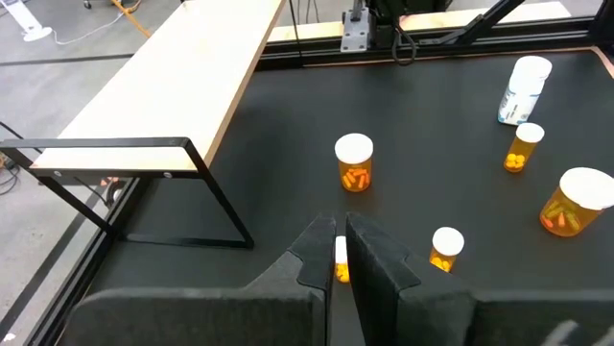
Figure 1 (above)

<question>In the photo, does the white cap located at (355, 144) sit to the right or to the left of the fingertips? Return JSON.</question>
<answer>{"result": "right"}</answer>
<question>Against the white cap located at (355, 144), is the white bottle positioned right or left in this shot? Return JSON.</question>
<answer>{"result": "right"}</answer>
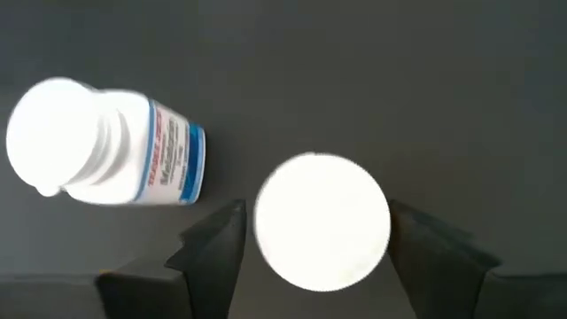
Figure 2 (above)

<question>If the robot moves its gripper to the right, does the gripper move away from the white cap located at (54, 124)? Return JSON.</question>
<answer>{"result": true}</answer>
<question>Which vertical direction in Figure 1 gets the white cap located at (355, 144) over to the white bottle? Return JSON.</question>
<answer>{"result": "up"}</answer>
